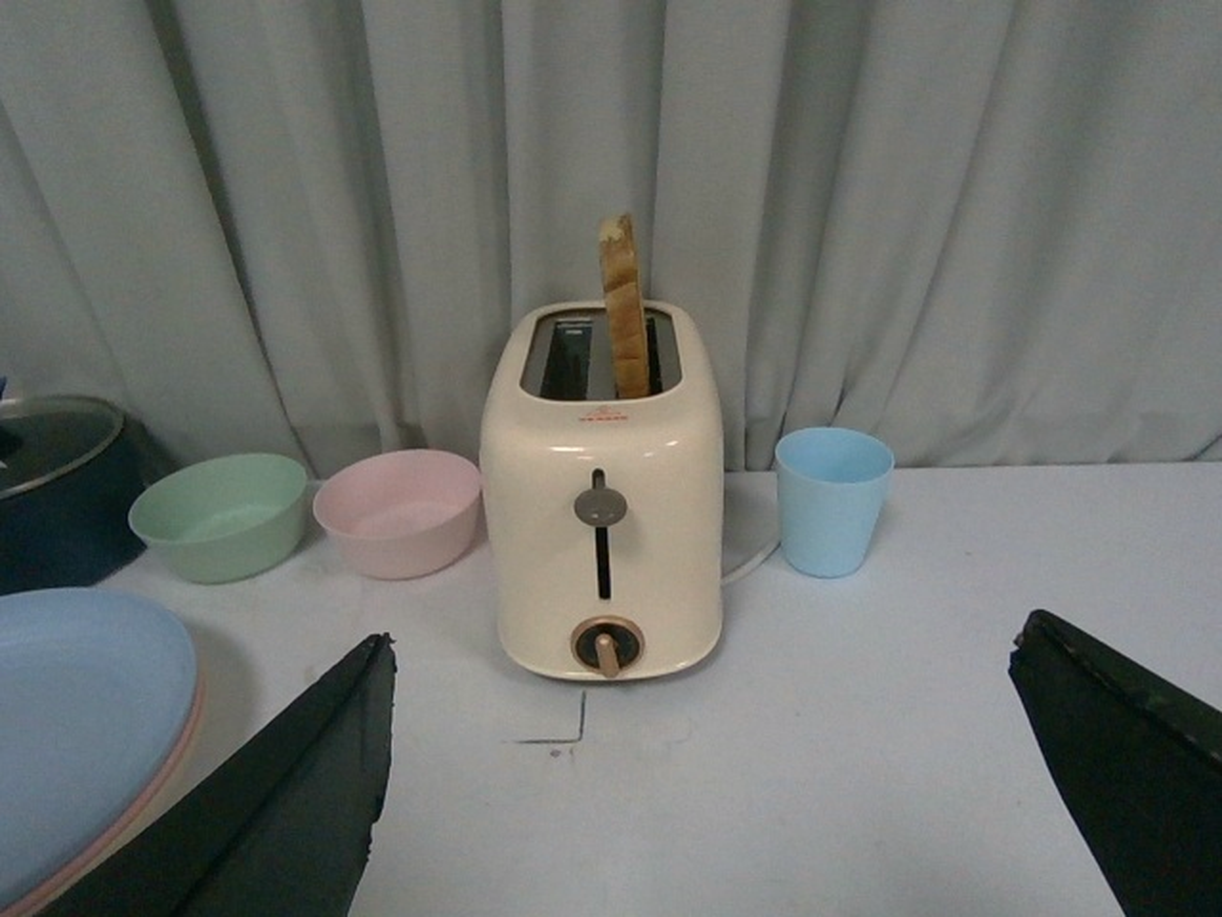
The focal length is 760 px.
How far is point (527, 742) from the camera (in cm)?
40.6
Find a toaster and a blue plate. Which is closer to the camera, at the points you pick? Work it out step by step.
Toaster: pixel (600, 482), depth ≈ 36.1 cm
Blue plate: pixel (100, 673), depth ≈ 44.1 cm
Compare the depths: 36.1 < 44.1
Closer: toaster
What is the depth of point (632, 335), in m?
0.416
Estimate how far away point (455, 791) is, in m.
0.379
